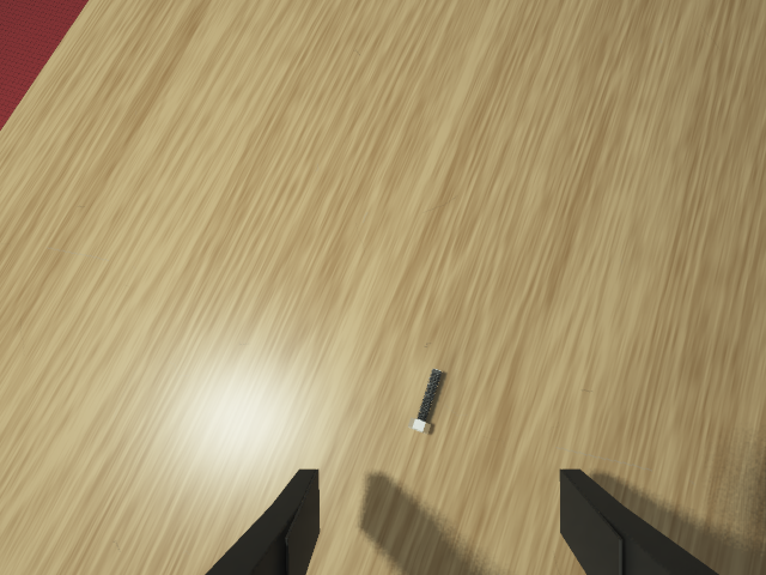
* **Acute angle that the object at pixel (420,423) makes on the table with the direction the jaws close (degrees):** 70
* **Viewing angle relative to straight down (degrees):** 19
